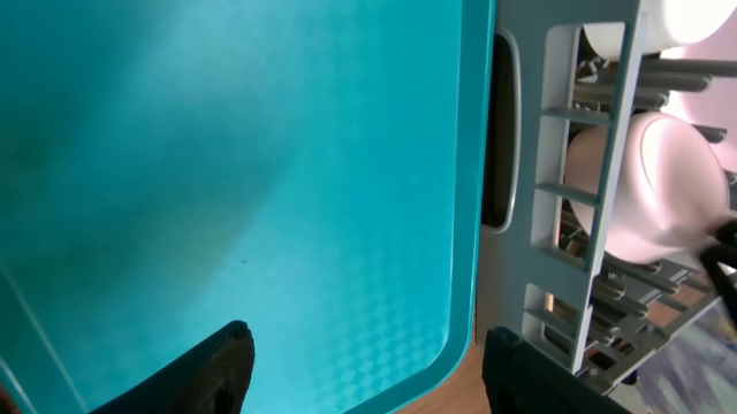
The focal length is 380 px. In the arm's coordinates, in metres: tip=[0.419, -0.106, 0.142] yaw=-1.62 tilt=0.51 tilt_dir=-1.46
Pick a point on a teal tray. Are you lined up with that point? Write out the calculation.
Teal tray: pixel (244, 136)
Spot straight below the gripper: (244, 183)
Error right in the image ≈ 0.003 m
Error up in the image ≈ 0.027 m
Image right, in the arm's axes = (cos(yaw), sin(yaw)) = (cos(-1.62), sin(-1.62)) = (-0.049, -0.999)
Image up, in the arm's axes = (-sin(yaw), cos(yaw)) = (0.999, -0.049)
Move = error right * image right + error up * image up = 0.003 * (-0.049, -0.999) + 0.027 * (0.999, -0.049) = (0.027, -0.004) m
Target = tip + move = (0.419, -0.106) + (0.027, -0.004) = (0.446, -0.110) m
Length of the move = sqrt(0.027^2 + (-0.004)^2) = 0.027 m
Lined up (within 0.02 m)? 0.027 >= 0.02, so no
